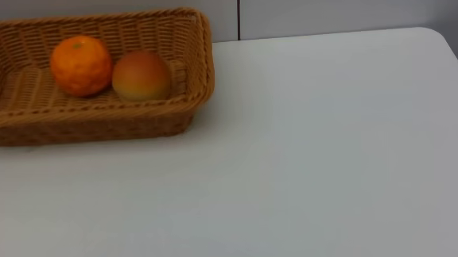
A grasp on the fruit at [82, 66] requires a jaw opening of about 69 mm.
